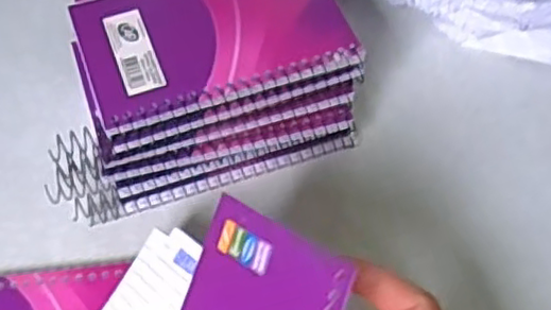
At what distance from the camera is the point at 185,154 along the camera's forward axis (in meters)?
0.352

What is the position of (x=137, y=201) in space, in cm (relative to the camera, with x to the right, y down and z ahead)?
(-7.1, 2.4, 36.1)

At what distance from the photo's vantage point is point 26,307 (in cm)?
33.5

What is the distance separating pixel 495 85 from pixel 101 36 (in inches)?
8.80

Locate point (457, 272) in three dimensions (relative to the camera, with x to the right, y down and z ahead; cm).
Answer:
(8.8, 5.7, 36.3)

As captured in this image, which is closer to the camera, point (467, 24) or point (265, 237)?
point (265, 237)

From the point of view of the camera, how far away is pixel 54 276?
346mm

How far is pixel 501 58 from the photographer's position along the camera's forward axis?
0.424 metres

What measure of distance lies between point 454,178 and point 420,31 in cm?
9.9

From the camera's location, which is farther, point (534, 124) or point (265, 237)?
point (534, 124)

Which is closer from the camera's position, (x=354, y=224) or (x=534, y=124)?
(x=354, y=224)

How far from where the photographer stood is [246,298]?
0.929ft

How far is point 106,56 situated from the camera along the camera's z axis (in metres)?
0.340

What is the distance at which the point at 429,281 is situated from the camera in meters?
0.360

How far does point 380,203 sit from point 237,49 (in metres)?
0.111

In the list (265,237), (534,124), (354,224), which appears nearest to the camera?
(265,237)

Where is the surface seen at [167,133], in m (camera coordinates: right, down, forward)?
(-0.052, -0.010, 0.335)

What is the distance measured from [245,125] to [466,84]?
14.2 cm

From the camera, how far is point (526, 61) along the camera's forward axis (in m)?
0.421

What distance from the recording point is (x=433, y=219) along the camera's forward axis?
37.7 cm

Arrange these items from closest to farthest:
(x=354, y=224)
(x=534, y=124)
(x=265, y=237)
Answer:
(x=265, y=237), (x=354, y=224), (x=534, y=124)

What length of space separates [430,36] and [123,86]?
197 mm

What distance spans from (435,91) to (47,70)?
0.226 m
